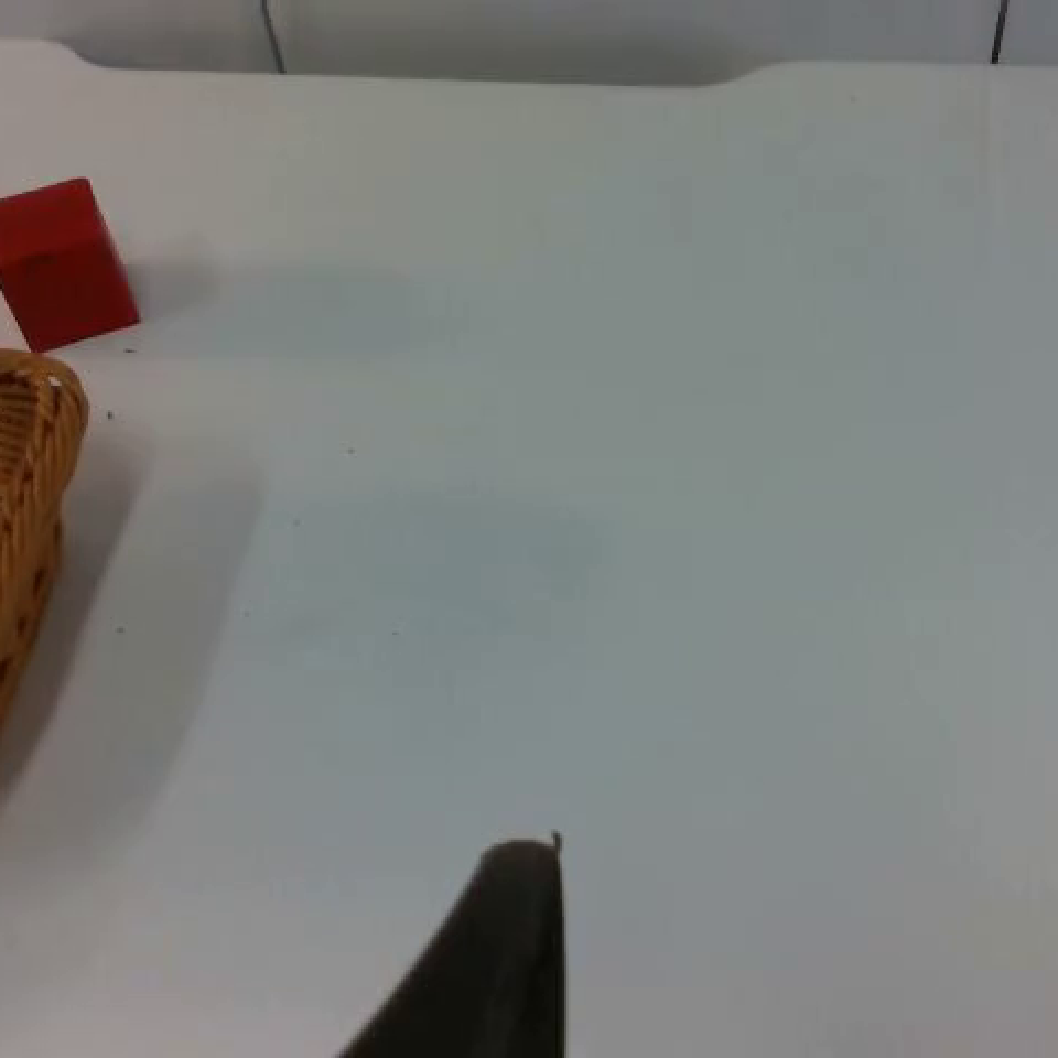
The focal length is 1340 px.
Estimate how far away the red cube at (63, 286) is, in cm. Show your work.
True size ≈ 6.7 cm
Endpoints: (31, 190), (81, 340)
Size in pixels = √((81 - 31)² + (340 - 190)²) = 158 px
Distance from the camera = focal length × true size / size in pixels = 1340 × 6.7 / 158 = 56.8 cm
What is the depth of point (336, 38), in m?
0.76
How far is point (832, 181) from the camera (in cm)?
65.9
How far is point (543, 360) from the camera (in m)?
0.58
